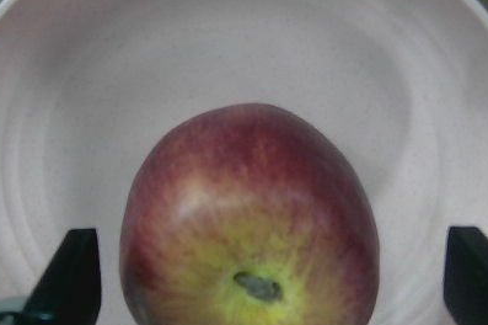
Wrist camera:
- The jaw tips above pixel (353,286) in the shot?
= yes
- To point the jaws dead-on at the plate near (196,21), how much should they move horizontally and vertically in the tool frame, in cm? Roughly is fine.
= 2 left; 6 up
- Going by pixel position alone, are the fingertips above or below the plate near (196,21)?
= below
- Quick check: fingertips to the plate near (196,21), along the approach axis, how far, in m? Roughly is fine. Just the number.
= 0.04
